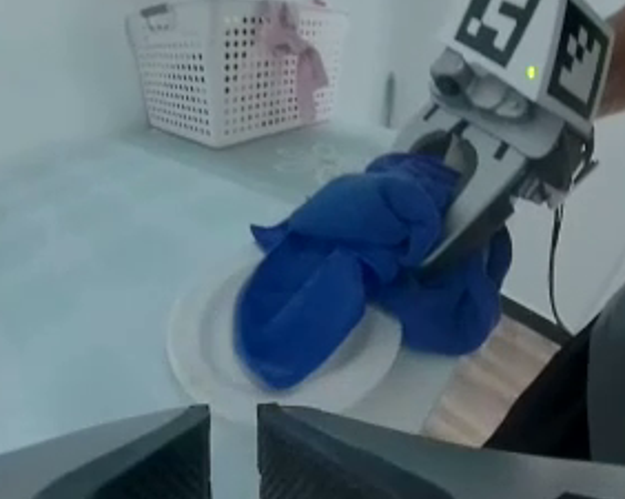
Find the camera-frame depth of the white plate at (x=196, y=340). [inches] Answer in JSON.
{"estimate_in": 7.9}
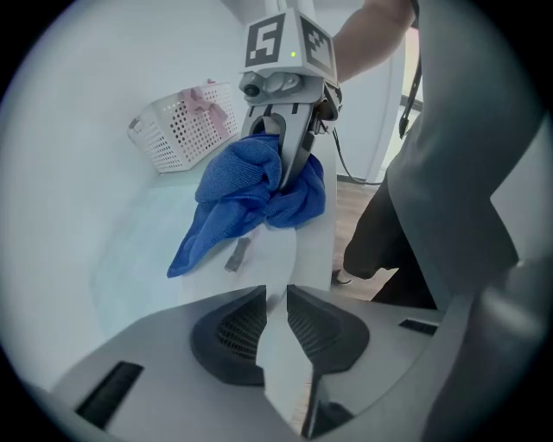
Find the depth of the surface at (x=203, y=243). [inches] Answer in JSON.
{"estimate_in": 5.1}
